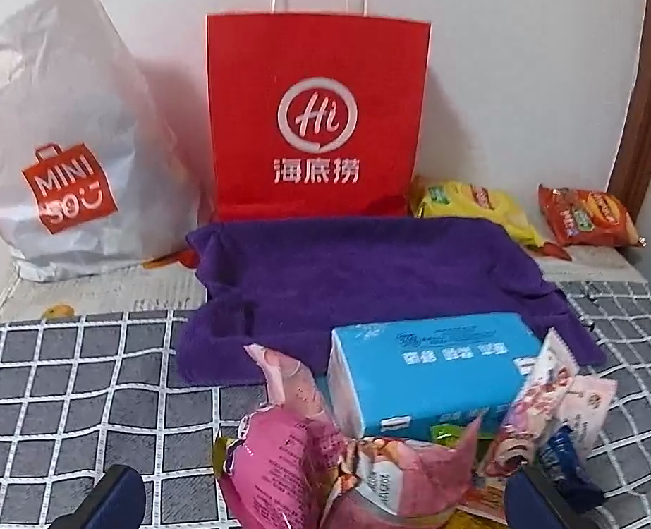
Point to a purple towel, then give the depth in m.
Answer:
[367,280], 0.447 m

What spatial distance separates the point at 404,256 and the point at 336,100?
0.19m

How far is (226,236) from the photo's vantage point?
18.26 inches

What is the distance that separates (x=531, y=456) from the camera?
0.20 metres

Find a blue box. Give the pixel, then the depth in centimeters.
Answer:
[430,379], 25.9 centimeters

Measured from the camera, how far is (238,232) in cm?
47.6

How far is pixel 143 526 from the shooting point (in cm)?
21.1

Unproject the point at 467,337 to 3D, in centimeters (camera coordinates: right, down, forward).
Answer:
(10.0, 4.9, 29.2)

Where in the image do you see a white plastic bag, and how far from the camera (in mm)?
(65, 139), 359 mm

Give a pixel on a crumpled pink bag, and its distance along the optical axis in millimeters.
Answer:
(305, 477), 197 millimeters

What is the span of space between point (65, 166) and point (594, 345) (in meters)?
0.56

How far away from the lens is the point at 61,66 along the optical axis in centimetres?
30.8

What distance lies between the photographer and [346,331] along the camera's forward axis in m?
0.30

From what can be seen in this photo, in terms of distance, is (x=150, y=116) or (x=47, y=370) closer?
(x=47, y=370)

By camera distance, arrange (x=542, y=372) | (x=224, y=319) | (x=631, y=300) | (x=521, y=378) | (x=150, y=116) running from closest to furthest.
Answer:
1. (x=542, y=372)
2. (x=521, y=378)
3. (x=224, y=319)
4. (x=150, y=116)
5. (x=631, y=300)

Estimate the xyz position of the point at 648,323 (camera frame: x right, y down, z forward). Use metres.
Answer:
(0.398, 0.052, 0.423)

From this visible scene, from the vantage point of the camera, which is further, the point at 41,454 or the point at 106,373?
the point at 106,373

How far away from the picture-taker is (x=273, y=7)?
0.47m

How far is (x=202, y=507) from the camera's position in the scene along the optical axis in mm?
227

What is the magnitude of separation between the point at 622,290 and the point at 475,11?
42.5 centimetres

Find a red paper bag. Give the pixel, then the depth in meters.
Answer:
[319,118], 0.455 meters

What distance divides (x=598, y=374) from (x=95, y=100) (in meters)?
0.54
